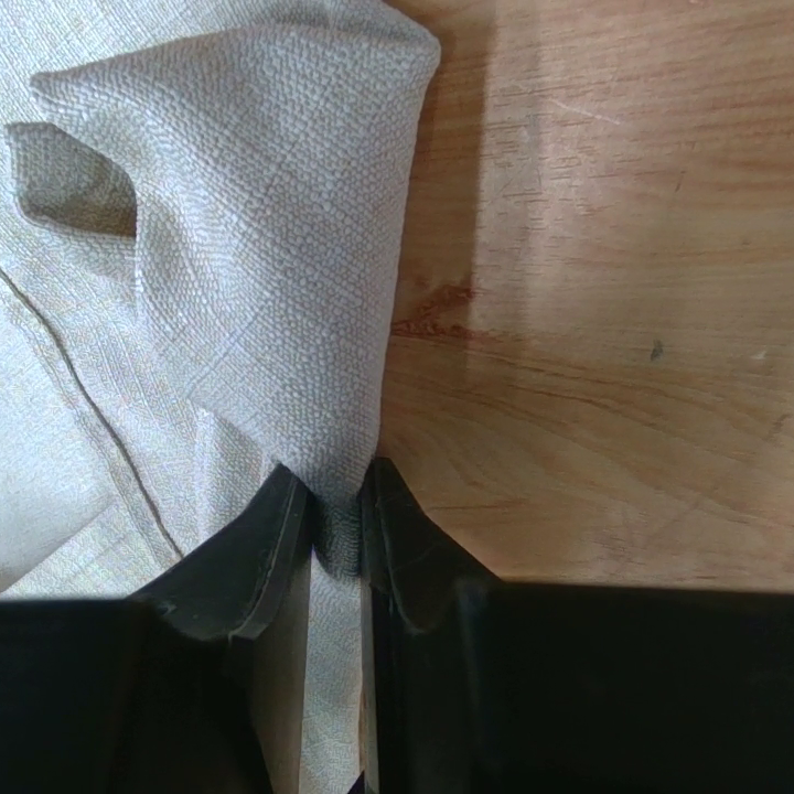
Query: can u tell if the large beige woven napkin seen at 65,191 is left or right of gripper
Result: Left
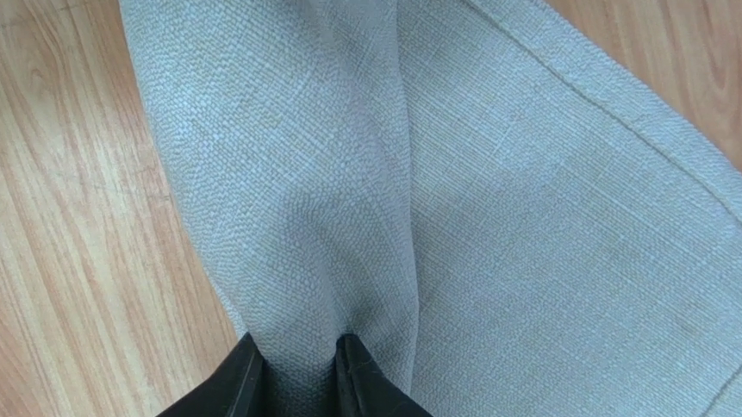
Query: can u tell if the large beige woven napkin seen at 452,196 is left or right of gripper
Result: Right
